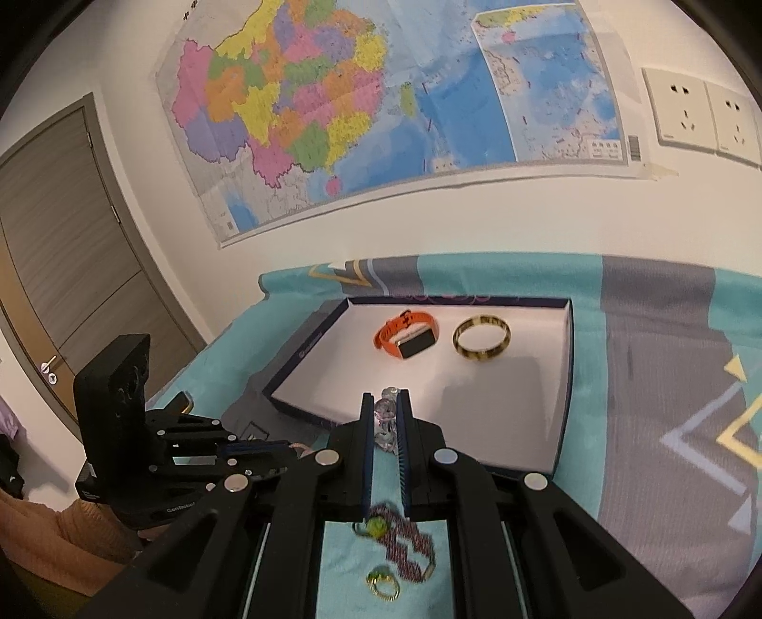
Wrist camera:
- Which way does the map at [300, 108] have to go in the picture to reach the orange watch? Up or down?
- down
- Is the orange watch too wide to go between the gripper's fingers at their full opening of 1.2 in? Answer yes or no.
- yes
- On the image's horizontal axis, does the orange watch fall left or right of the map?
- right
